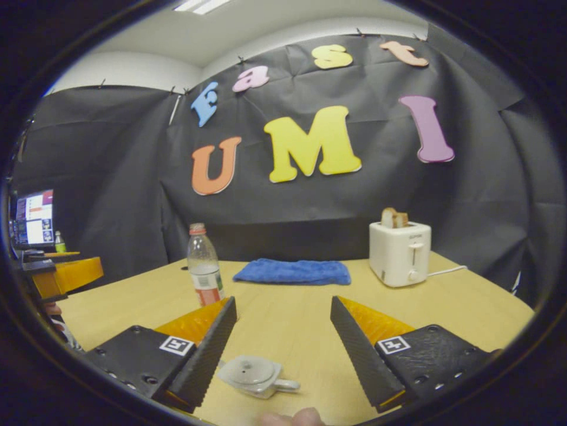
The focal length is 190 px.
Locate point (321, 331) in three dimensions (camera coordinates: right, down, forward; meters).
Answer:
(0.068, 0.239, 0.271)

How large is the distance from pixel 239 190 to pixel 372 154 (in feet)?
1.845

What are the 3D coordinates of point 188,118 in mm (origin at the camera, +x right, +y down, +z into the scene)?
(-619, -709, 977)

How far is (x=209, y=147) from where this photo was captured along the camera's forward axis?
0.889 m

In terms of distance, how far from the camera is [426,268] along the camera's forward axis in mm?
347

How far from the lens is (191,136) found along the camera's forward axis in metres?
0.970

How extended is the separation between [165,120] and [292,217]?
1145mm

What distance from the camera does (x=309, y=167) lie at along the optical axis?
0.682 metres

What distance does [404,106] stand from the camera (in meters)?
0.464

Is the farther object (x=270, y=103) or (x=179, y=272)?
(x=270, y=103)

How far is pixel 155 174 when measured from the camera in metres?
0.924

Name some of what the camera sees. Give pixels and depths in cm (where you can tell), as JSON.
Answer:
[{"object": "folded blue towel", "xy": [292, 272], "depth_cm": 54.8}, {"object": "small white teapot", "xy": [254, 374]}, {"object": "wooden table", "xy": [436, 296]}, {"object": "white toaster", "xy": [399, 253], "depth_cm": 36.7}, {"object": "bottle", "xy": [204, 273], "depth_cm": 30.8}]

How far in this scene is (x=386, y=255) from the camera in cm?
40.4

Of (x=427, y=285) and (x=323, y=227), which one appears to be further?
(x=323, y=227)

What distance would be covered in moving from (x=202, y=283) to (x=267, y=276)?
265 mm

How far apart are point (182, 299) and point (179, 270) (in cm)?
29.7

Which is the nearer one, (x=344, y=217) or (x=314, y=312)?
(x=314, y=312)

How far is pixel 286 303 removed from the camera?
398mm
